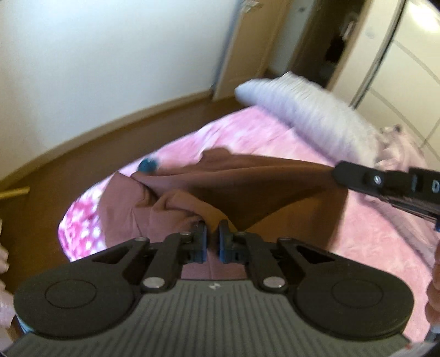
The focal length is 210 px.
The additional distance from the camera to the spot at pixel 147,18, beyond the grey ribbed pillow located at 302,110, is 24.5cm.
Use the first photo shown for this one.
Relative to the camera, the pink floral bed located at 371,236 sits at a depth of 54.5cm.
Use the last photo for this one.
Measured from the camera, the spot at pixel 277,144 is 68.9cm away.
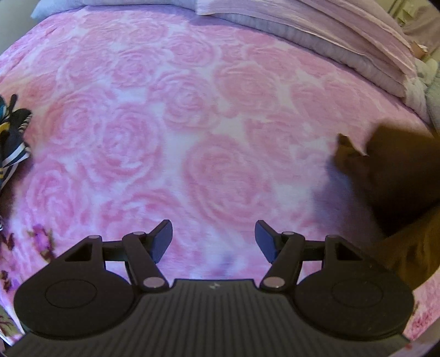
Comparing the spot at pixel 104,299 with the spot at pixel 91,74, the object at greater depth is the spot at pixel 91,74.
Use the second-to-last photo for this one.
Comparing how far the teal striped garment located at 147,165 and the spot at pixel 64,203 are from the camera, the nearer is the teal striped garment located at 147,165.
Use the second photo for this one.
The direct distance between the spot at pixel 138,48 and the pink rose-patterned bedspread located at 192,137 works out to 25.9cm.
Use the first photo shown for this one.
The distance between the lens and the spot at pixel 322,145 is 73.5cm.
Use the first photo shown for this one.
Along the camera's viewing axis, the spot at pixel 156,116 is 153.5cm out.
